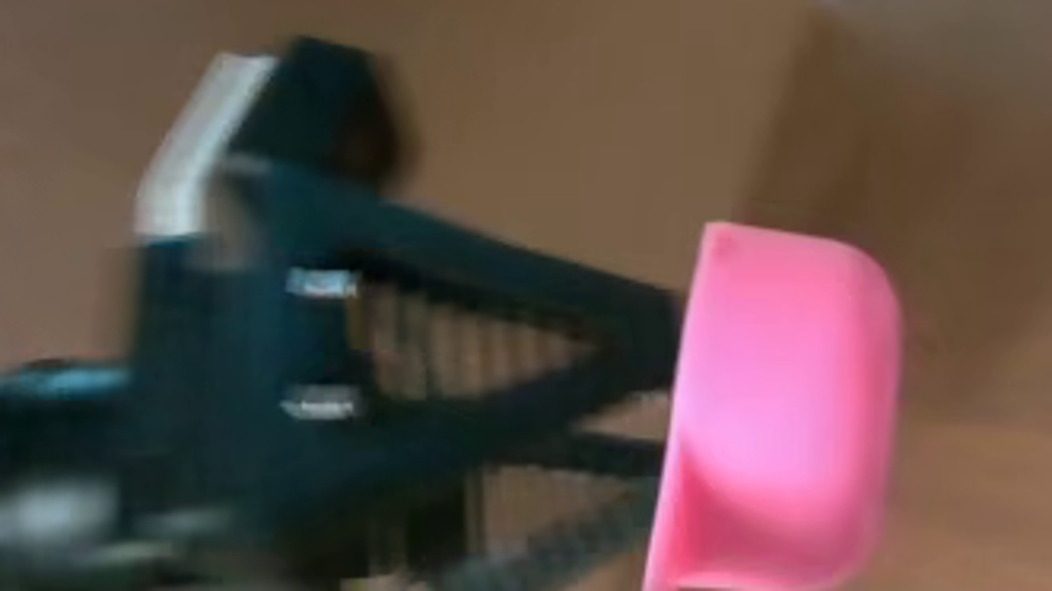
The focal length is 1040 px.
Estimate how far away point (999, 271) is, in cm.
46.8
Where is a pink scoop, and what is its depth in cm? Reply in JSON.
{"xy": [789, 338], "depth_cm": 11.5}
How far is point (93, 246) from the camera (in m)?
0.882
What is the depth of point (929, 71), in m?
0.648
